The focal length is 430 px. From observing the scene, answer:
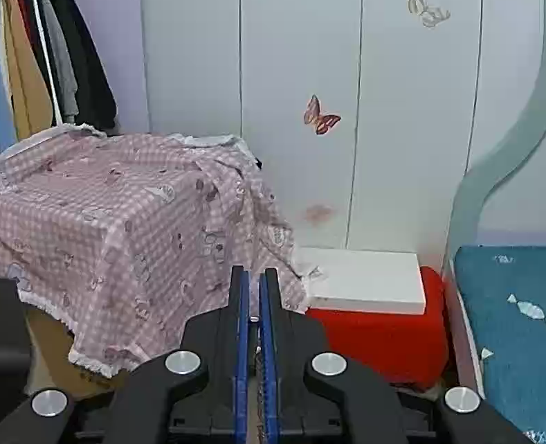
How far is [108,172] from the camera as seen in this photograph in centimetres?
104.0

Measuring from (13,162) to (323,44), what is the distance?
39.60 inches

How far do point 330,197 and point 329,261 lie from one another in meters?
0.226

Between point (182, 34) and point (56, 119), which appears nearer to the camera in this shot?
point (56, 119)

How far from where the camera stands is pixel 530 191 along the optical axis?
1335mm

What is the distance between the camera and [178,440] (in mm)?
69

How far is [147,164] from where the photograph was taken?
3.632 feet

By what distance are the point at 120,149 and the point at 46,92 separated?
0.285m

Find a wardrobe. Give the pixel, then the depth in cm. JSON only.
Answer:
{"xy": [30, 41], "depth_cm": 101.5}

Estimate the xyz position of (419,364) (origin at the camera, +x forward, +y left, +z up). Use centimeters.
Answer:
(132.4, -48.9, -48.5)

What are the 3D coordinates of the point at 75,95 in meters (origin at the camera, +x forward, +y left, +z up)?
(1.225, 0.633, 0.394)

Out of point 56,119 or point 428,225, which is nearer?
point 56,119

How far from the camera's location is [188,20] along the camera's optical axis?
4.323 feet

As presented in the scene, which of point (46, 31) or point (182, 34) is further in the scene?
point (182, 34)

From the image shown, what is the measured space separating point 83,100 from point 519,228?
159.7 centimetres

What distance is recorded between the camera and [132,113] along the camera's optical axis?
1426 millimetres

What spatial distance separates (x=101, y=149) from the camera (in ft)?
4.000

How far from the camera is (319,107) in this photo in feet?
4.521
